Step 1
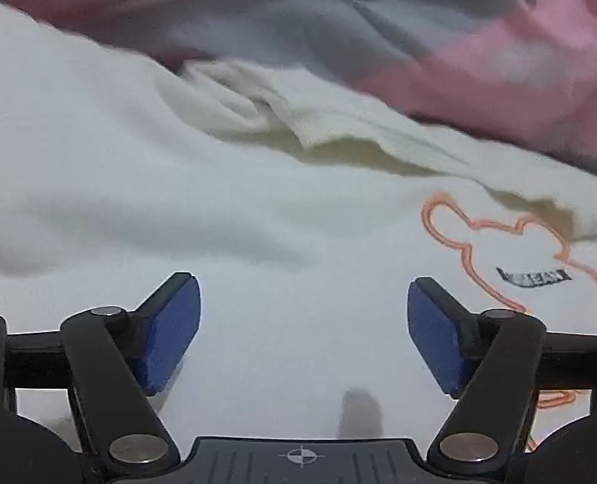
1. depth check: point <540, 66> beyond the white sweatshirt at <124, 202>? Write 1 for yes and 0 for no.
1
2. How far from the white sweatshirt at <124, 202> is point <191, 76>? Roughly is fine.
~0.12 m.
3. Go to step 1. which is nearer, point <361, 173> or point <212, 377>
Point <212, 377>.
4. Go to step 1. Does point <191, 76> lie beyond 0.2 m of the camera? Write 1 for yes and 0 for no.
1
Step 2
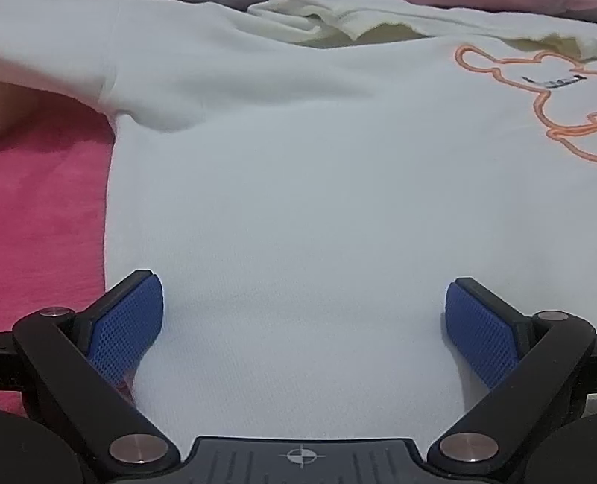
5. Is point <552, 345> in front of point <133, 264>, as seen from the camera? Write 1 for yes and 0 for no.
1
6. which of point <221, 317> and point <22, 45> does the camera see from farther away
Point <22, 45>.
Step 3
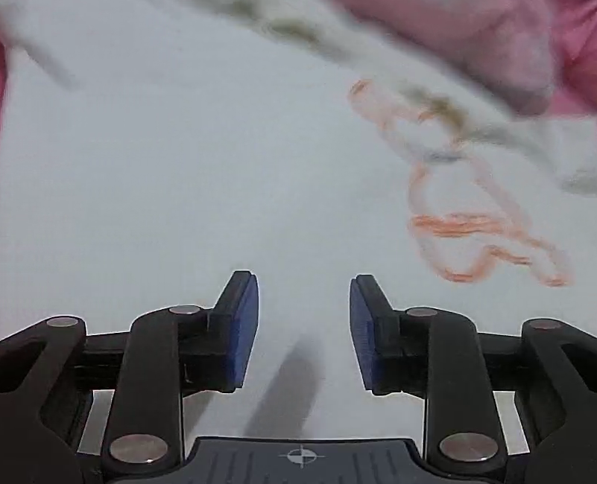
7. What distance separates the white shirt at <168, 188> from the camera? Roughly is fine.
~0.20 m.
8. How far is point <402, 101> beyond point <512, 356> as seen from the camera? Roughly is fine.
~0.29 m.
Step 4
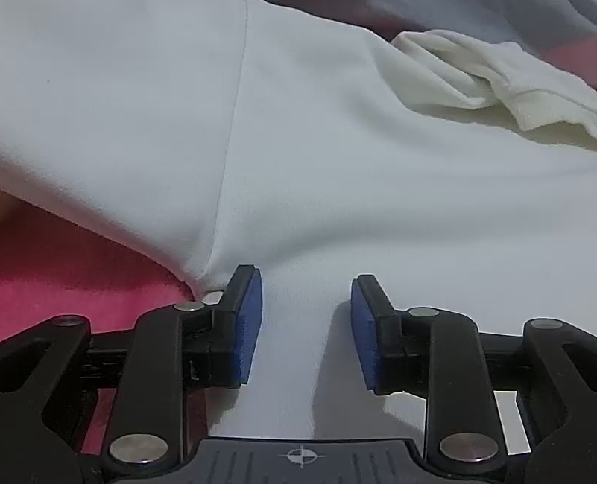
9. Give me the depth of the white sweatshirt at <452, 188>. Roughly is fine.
~0.21 m.
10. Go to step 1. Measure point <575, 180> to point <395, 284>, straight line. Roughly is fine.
~0.19 m.
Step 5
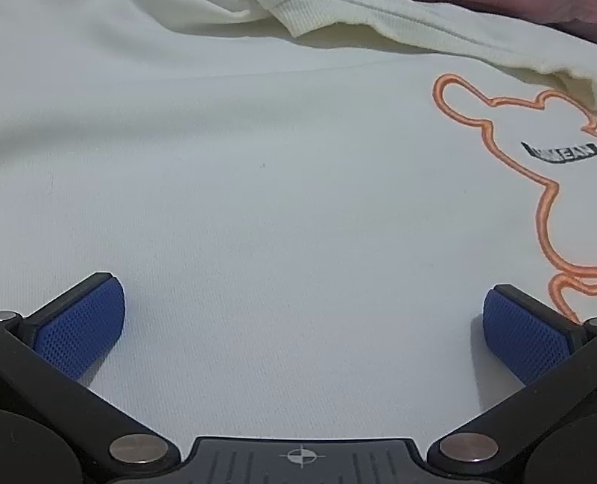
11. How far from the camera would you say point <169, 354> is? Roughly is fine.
~0.13 m.
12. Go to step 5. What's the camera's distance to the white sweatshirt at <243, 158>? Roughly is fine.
~0.19 m.
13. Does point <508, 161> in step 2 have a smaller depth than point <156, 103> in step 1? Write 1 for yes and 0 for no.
1
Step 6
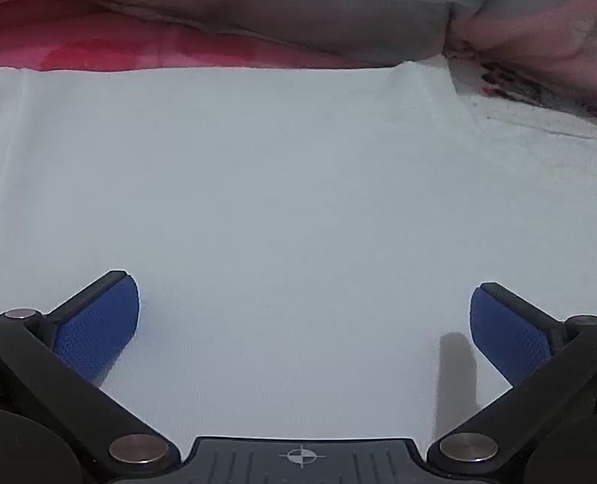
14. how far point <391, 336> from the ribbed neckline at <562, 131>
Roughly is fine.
~0.18 m.
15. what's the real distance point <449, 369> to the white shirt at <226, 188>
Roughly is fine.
~0.09 m.
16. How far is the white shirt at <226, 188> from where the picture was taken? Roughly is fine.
~0.18 m.
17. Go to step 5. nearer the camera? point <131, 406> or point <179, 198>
Point <131, 406>.
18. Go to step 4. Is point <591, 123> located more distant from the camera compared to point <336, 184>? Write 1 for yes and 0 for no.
1
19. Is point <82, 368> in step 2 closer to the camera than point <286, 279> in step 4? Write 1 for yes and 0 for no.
1
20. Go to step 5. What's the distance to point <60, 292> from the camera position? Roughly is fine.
~0.13 m.
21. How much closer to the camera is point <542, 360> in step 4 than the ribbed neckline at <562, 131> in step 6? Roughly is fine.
0.18 m.
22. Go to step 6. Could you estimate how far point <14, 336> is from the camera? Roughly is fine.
~0.09 m.
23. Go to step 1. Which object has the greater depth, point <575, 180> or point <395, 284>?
Point <575, 180>.
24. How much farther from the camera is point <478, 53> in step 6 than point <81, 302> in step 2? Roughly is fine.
0.16 m.
